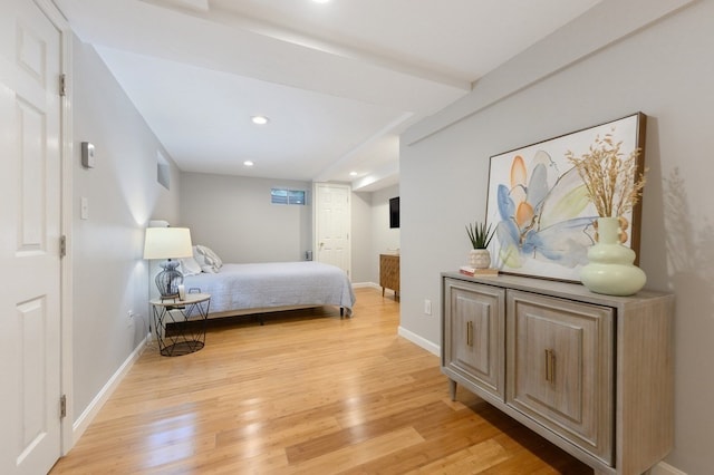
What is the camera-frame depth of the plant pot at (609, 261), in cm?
122.9
